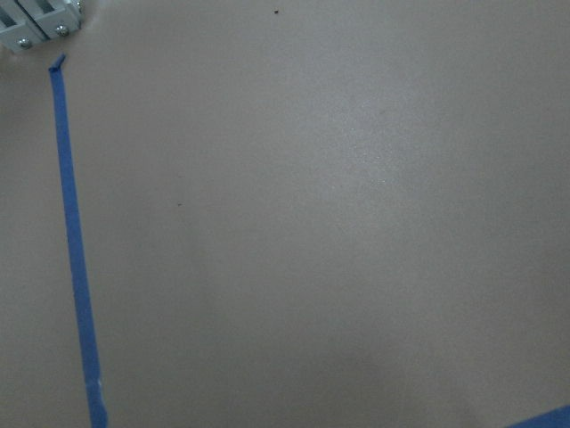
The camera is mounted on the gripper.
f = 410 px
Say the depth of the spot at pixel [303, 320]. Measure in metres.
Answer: 0.240
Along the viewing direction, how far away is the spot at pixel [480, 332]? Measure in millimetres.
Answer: 225
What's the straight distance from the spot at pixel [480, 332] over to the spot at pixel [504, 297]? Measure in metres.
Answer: 0.024
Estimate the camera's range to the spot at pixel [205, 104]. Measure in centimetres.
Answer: 30.8
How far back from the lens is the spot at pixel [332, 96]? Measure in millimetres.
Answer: 296
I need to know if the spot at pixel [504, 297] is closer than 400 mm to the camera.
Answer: Yes.
